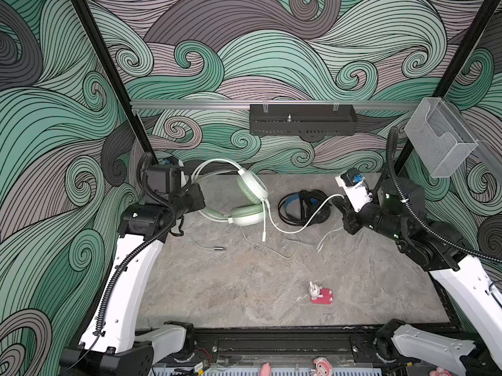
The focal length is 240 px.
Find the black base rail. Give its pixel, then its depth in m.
(367, 340), 0.759 m
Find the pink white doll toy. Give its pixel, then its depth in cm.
(322, 371), 68.5 cm
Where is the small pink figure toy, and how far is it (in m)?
(265, 371), 0.705 m
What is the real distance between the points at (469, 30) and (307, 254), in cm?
93.6
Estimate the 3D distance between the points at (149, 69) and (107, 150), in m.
0.330
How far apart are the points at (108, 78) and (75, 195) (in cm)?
44.7
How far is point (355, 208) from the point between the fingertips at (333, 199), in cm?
10.6
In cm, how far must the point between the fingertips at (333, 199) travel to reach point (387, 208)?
19.2
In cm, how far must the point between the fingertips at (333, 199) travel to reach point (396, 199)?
21.3
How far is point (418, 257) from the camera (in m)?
0.424
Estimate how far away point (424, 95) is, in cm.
97.7
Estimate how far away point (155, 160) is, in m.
1.197
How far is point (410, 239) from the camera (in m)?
0.436
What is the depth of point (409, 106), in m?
0.988
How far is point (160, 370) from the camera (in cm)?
71.5
